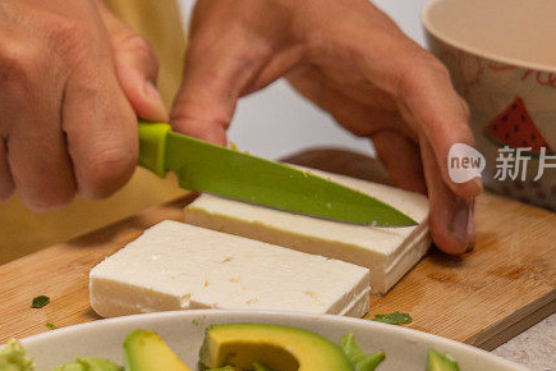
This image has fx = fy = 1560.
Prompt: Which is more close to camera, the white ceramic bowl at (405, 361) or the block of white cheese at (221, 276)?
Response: white ceramic bowl

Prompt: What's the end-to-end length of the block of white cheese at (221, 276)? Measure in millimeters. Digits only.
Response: 115

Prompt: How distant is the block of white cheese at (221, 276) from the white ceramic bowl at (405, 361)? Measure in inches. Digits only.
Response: 6.7

